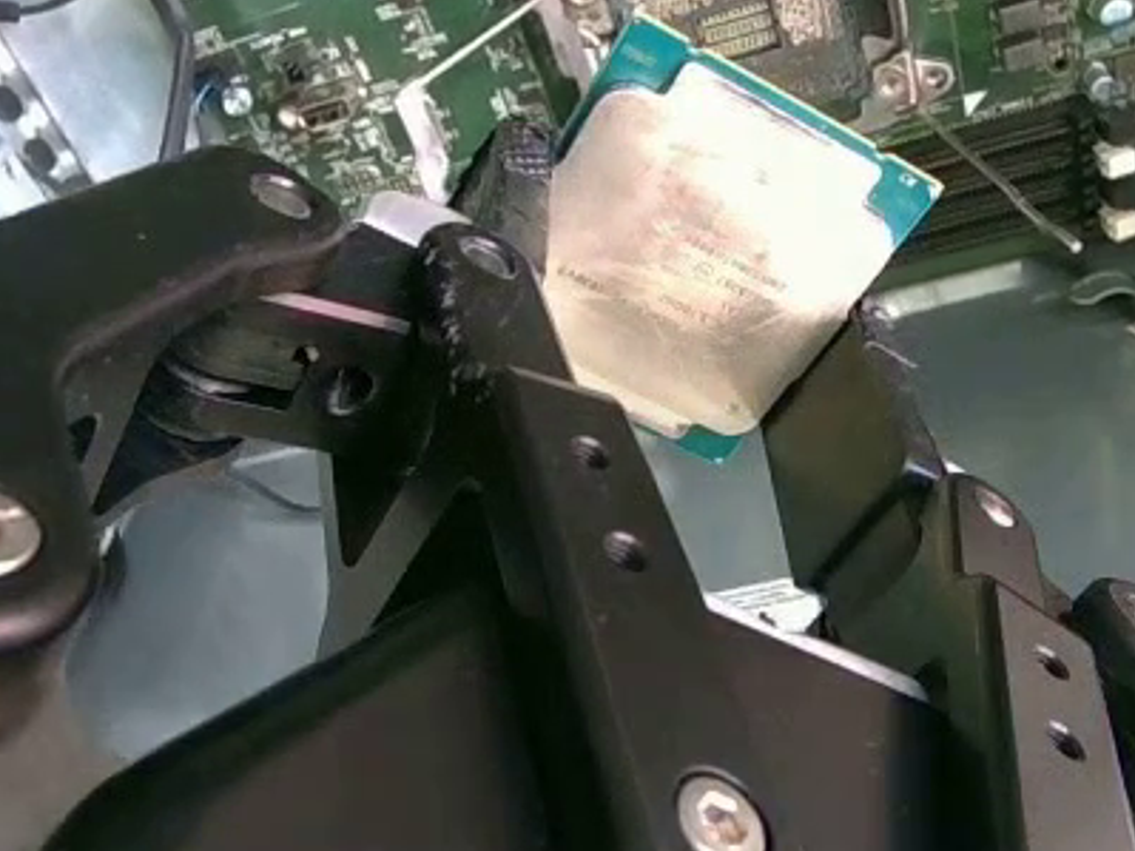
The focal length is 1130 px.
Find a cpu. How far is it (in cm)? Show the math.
Position in the image: (741, 231)
Edge pixels: (567, 127), (832, 338)
Apparent size = √((832 - 567)² + (338 - 127)²) = 339 px
Real size ≈ 4.4 cm
Depth = focal length · real size / apparent size = 1130 · 4.4 / 339 = 14.7 cm
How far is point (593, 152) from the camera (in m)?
0.134
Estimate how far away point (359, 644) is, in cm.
7.2
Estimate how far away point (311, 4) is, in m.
0.290
